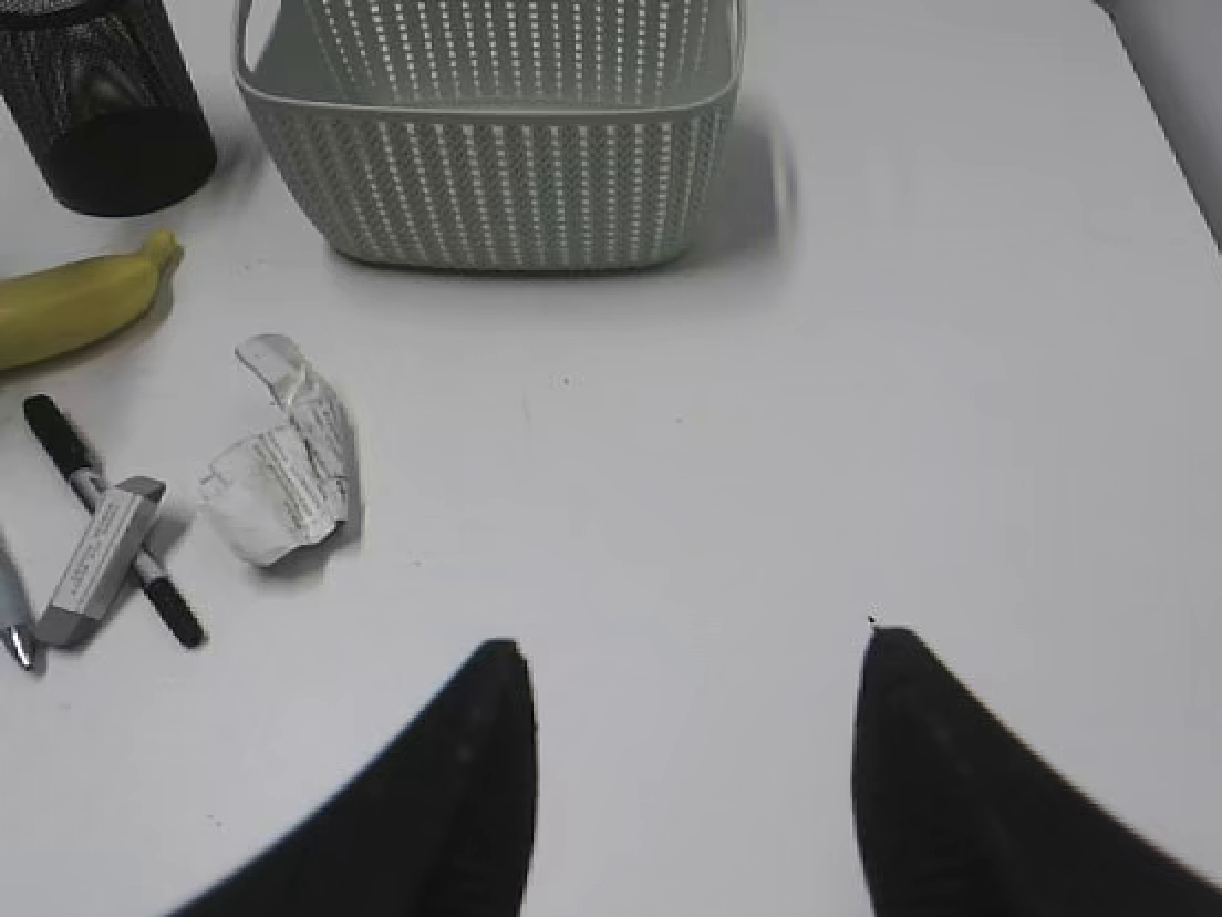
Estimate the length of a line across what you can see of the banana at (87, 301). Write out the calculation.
Real size ≈ 3.1 cm
Edge pixels: (75, 263), (99, 336)
Size in pixels = √((99 − 75)² + (336 − 263)²) = 77 px
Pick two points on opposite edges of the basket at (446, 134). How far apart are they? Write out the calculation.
Real size ≈ 18.3 cm
Edge pixels: (262, 136), (725, 136)
Size in pixels = 725 − 262 = 463 px
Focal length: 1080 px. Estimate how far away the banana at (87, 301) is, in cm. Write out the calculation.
Depth = focal length × real size ÷ size in pixels = 1080 × 3.1 ÷ 77 = 43.5 cm
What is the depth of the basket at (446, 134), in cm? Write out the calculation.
Depth = focal length × real size ÷ size in pixels = 1080 × 18.3 ÷ 463 = 42.7 cm
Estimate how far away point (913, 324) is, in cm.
47.3
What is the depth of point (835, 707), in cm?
36.0
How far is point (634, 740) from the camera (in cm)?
35.0
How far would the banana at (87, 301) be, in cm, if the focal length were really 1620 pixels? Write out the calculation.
Depth = focal length × real size ÷ size in pixels = 1620 × 3.1 ÷ 77 = 65.2 cm
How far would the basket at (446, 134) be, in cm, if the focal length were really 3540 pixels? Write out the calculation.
Depth = focal length × real size ÷ size in pixels = 3540 × 18.3 ÷ 463 = 139.9 cm
